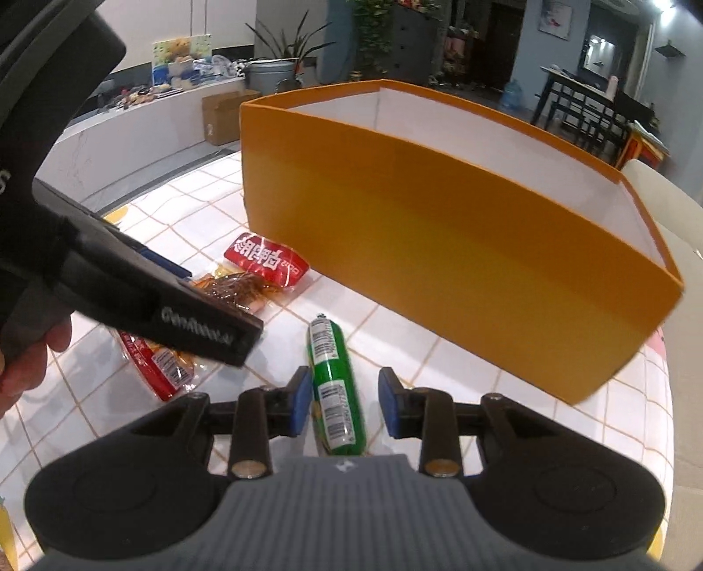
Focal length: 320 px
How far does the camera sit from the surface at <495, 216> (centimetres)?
14.1 cm
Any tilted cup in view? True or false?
False
